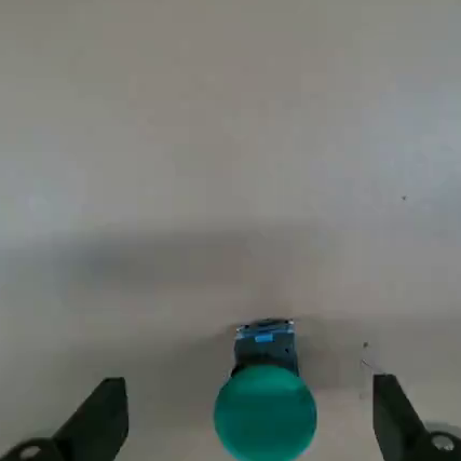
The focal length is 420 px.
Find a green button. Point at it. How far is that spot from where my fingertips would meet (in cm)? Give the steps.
Where the fingertips would meet: pixel (253, 378), depth ~ 15.6 cm
Green button: pixel (265, 416), depth ~ 15.1 cm
Ahead = object depth - fingertip depth = 15.1 - 15.6 = -0.5 cm
Right of the fingertips ~ 0.4 cm
Down from the fingertips ~ 1.2 cm
Total distance = sqrt(ahead**2 + right**2 + down**2) = sqrt((-0.5)**2 + 0.4**2 + 1.2**2) = 1.4 cm
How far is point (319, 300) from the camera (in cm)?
22.5
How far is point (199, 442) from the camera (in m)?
0.23
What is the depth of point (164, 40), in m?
0.22
